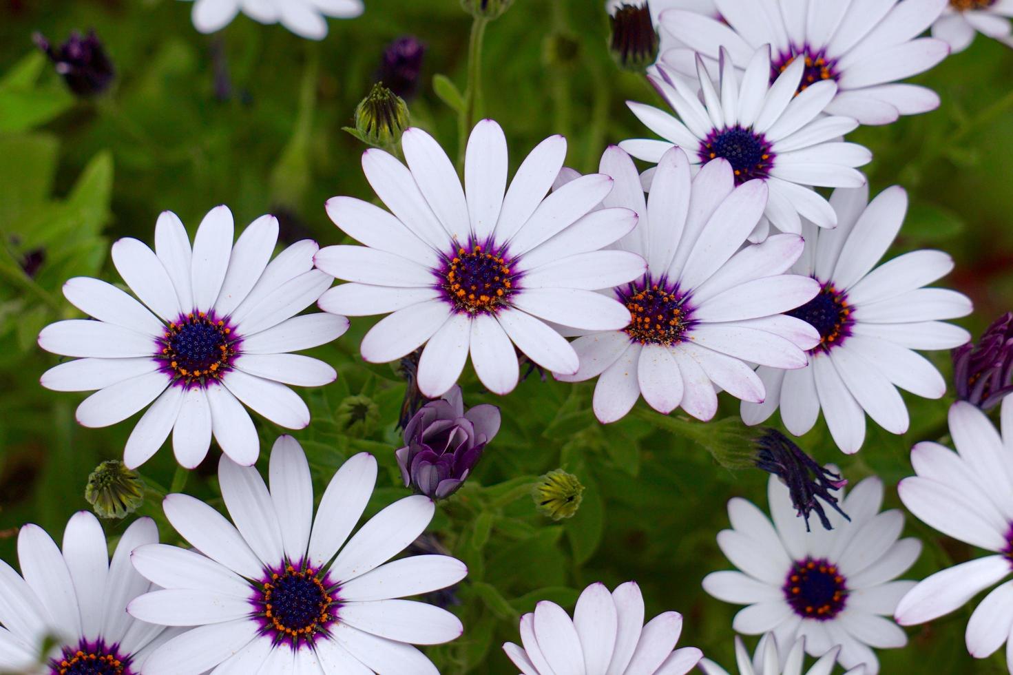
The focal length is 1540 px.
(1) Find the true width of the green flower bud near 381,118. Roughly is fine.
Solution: 0.01 m
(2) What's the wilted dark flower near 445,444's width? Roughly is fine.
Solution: 0.02 m
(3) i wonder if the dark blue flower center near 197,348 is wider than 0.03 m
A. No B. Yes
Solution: A.
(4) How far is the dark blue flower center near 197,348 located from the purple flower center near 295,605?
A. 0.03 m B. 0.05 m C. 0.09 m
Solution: B.
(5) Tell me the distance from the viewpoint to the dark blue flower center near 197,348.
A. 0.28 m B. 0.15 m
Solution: A.
